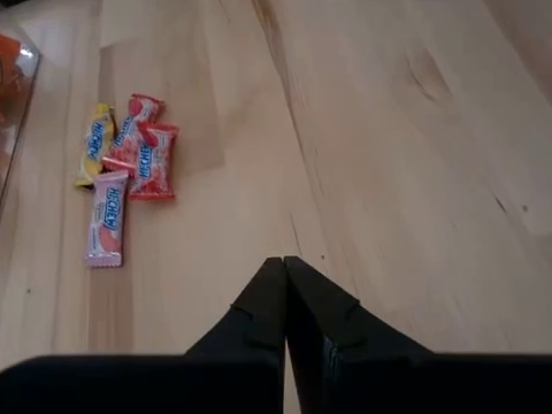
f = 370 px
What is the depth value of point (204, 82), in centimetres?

Around 26.4 centimetres.

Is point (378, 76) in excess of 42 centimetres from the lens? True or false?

false

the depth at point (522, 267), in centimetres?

Maybe 17.7 centimetres.

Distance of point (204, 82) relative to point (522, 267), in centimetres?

Approximately 21.9 centimetres.

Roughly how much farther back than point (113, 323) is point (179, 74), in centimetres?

That's about 7.5 centimetres.

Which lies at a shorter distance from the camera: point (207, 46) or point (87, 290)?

Point (87, 290) is closer.

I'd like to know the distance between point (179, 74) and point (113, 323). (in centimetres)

roughly 18.1 centimetres

